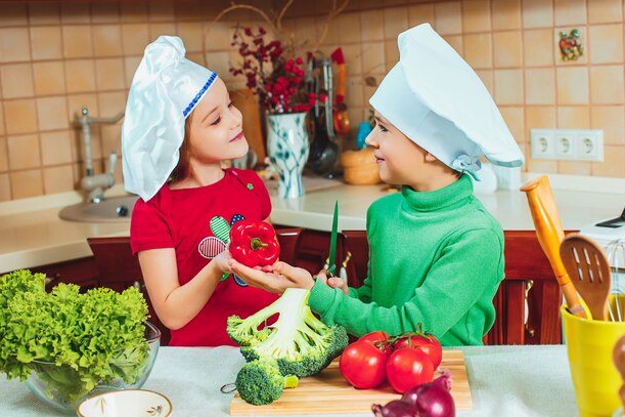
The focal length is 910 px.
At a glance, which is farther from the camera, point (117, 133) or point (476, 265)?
point (117, 133)

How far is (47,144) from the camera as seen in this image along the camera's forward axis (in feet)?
9.87

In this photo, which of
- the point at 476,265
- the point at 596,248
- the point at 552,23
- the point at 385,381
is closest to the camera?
the point at 596,248

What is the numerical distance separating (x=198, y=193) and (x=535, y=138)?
4.34 feet

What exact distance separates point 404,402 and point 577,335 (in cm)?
21

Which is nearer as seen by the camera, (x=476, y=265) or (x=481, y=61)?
(x=476, y=265)

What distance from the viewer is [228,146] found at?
5.85 feet

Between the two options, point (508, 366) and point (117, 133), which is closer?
point (508, 366)

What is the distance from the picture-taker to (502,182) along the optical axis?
2.78 metres

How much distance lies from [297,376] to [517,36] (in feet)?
6.02

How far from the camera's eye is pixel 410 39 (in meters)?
1.46

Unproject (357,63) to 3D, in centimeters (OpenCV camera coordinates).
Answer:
(16, -52, 325)

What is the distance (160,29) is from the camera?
10.6 feet

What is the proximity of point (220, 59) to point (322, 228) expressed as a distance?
1.07 metres

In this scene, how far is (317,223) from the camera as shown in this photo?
2.59 meters

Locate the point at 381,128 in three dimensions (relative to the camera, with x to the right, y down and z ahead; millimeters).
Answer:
(119, -139, 1591)

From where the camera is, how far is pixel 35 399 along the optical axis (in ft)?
4.14

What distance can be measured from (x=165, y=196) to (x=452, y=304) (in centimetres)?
65

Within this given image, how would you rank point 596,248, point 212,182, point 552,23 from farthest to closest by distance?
1. point 552,23
2. point 212,182
3. point 596,248

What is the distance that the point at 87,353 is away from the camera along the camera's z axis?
1.11 meters

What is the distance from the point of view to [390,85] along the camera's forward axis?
155 centimetres

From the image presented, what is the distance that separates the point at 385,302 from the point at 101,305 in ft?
2.05

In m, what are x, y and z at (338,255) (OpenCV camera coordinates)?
(0.07, 0.13, 2.51)
